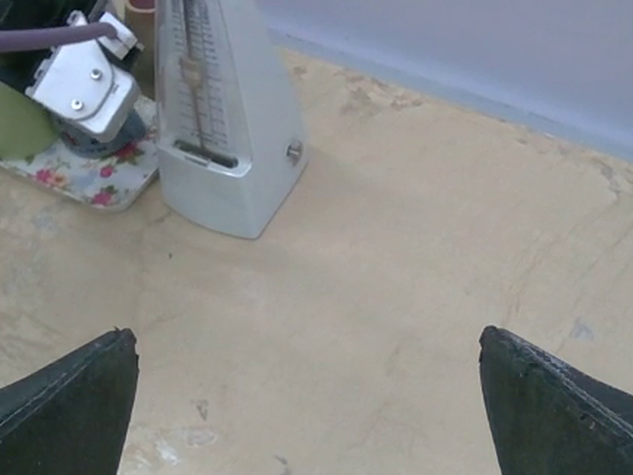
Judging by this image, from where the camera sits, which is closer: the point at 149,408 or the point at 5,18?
the point at 5,18

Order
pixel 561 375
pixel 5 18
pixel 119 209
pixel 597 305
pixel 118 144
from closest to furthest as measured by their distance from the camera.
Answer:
pixel 561 375, pixel 5 18, pixel 597 305, pixel 119 209, pixel 118 144

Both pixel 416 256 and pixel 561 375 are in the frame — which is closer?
pixel 561 375

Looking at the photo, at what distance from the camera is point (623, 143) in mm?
565

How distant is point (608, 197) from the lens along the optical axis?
52.5 cm

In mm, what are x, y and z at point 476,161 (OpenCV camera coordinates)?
(138, -65, 553)

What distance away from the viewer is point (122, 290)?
0.486 metres

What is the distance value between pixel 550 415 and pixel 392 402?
0.331 m

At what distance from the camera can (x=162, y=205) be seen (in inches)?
21.09

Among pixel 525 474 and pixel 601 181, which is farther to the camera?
pixel 601 181

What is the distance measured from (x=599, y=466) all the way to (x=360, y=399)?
35.0 cm

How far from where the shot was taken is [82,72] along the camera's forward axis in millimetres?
375

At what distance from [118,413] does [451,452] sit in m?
0.318

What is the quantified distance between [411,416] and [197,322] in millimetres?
168

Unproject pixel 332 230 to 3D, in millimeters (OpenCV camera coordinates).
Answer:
(13, -5, 515)

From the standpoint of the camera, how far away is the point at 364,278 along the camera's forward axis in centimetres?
48.6

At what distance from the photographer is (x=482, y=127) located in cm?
57.8

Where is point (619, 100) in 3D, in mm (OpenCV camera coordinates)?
(262, -118, 557)

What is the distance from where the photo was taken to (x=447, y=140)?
1.867 feet

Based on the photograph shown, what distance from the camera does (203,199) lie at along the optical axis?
0.496 m

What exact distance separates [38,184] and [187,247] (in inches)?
6.00

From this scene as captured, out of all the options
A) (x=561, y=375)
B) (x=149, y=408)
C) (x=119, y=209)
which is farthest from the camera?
(x=119, y=209)

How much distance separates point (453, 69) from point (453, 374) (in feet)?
1.026
